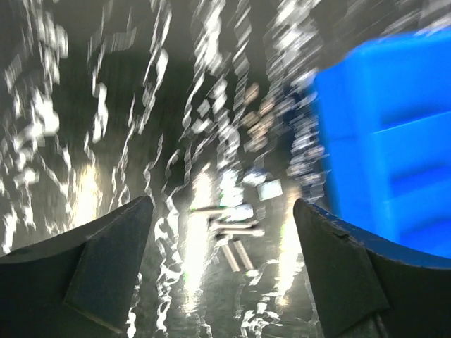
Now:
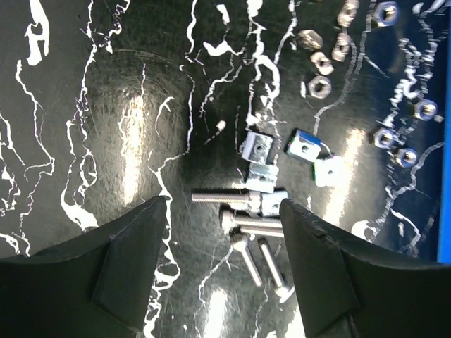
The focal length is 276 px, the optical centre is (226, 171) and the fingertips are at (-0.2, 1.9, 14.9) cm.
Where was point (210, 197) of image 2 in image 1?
[202, 213]
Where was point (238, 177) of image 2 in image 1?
[216, 198]
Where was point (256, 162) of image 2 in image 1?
[230, 186]
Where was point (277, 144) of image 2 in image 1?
[241, 175]
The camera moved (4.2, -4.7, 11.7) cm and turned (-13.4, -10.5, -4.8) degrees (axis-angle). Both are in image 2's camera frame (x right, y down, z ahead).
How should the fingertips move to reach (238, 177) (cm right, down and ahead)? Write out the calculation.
In image 1: (216, 198)
Lens distortion: small
Without the rotation = (216, 198) rotated by (13.4, 10.5, 4.8) degrees = (268, 134)
Shift in y = 134 - 177 = -43 px
Pixels from centre = 134 - 171 = -37 px
Depth = (focal length * move down - pixels from centre * move ahead) / shift = (276 * (-4.7) - (-37) * 11.7) / (-43) = (-1297.2 - (-432.9)) / (-43) = -864.3 / (-43) = 20.1 cm
Right of the camera = (x - centre x) * depth / focal length = (238 - 226) * 20.1 / 276 = 0.9 cm
Down from the camera = (y - centre y) * depth / focal length = (177 - 171) * 20.1 / 276 = 0.4 cm
Offset = (right, down, depth) - fingertips = (0.9, 0.4, 20.1) - (-0.2, 1.9, 14.9) = (1.1, -1.5, 5.2) cm
Is that point where the fingertips would close? no
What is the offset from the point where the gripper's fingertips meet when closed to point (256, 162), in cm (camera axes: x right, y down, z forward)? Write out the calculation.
In image 1: (230, 186)
Lens distortion: small
Without the rotation = (230, 186) rotated by (13.4, 10.5, 4.8) degrees = (283, 123)
Shift in y = 123 - 162 = -39 px
Pixels from centre = 123 - 171 = -48 px
Depth = (focal length * move down - pixels from centre * move ahead) / shift = (276 * (-4.7) - (-48) * 11.7) / (-39) = (-1297.2 - (-561.6)) / (-39) = -735.6 / (-39) = 18.9 cm
Right of the camera = (x - centre x) * depth / focal length = (256 - 226) * 18.9 / 276 = 2.1 cm
Down from the camera = (y - centre y) * depth / focal length = (162 - 171) * 18.9 / 276 = -0.6 cm
Offset = (right, down, depth) - fingertips = (2.1, -0.6, 18.9) - (-0.2, 1.9, 14.9) = (2.3, -2.5, 4.0) cm
Is that point where the fingertips would close? no
